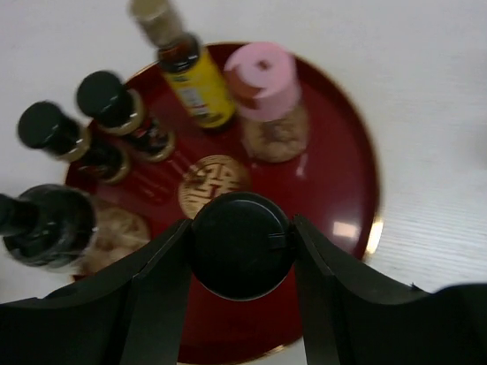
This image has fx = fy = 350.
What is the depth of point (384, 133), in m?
0.324
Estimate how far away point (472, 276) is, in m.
0.276
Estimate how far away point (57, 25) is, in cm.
45.0
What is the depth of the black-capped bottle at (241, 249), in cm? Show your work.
True span ≈ 4.1 cm
Opposite edges: (231, 192), (250, 300)
Span in the image = sqrt((250 - 231)^2 + (300 - 192)^2) = 110 px
Distance from the camera = focal length * true span / span in the image = 350 * 4.1 / 110 = 13.0 cm
